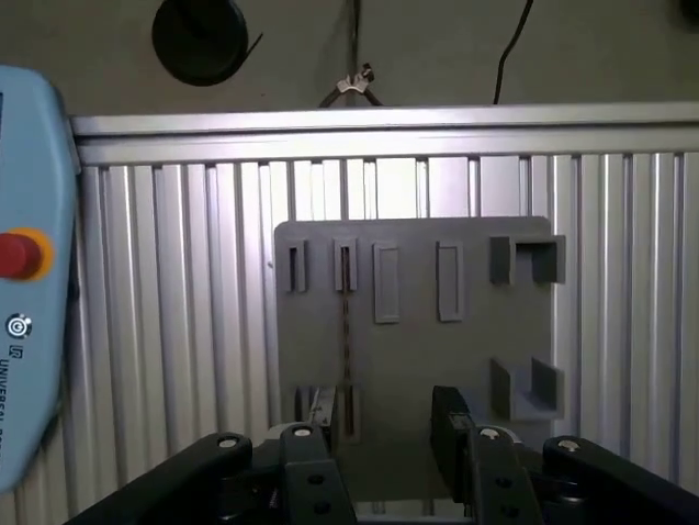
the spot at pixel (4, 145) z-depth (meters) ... 0.287
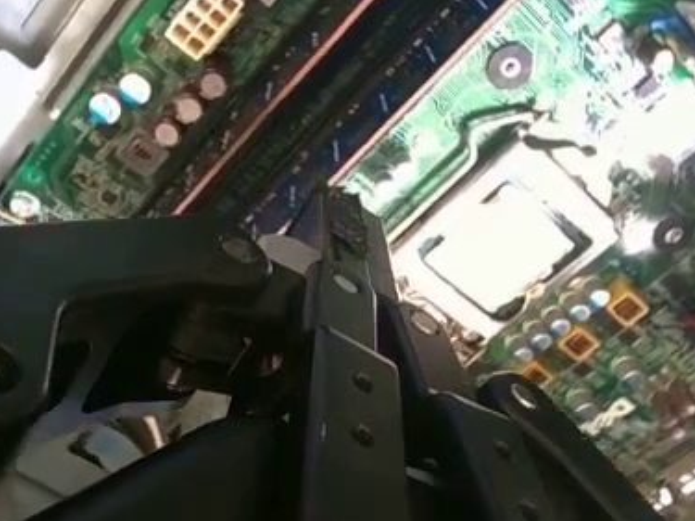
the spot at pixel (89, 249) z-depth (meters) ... 0.091
